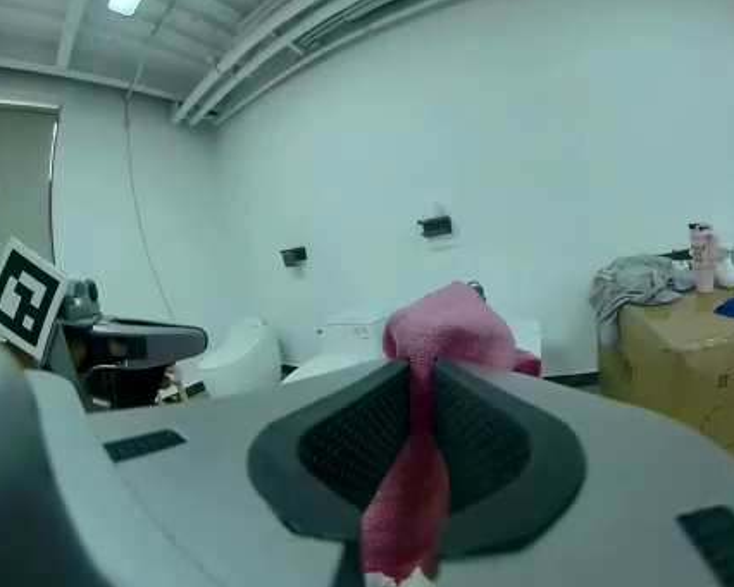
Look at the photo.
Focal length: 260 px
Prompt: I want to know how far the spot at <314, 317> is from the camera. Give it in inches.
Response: Roughly 82.0 in

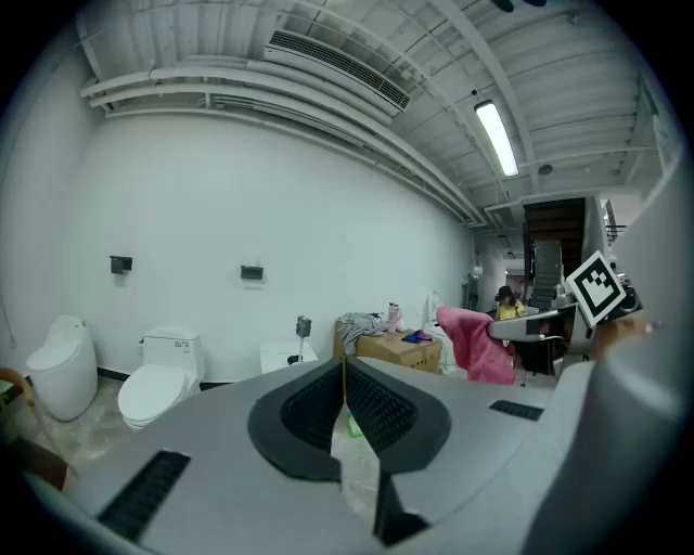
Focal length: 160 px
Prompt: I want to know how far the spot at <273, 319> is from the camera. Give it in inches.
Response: Roughly 50.6 in

